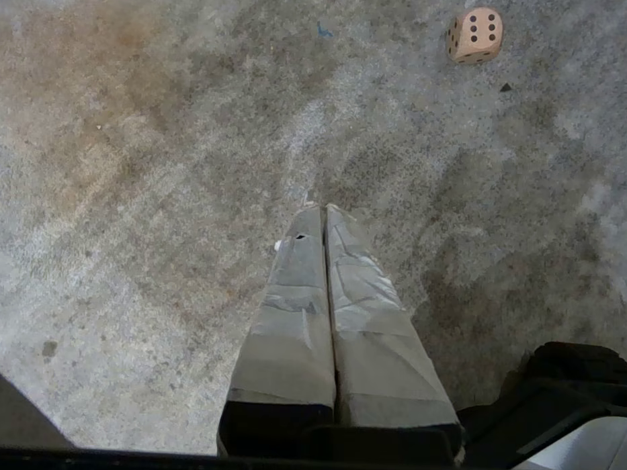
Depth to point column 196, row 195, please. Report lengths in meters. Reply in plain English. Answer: Maybe 0.563 m.
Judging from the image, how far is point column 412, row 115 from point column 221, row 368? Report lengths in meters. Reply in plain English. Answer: 0.417 m or so.
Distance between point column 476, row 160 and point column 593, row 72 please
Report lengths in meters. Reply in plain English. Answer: ~0.186 m
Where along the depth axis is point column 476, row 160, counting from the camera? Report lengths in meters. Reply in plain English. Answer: The depth is 0.582 m.
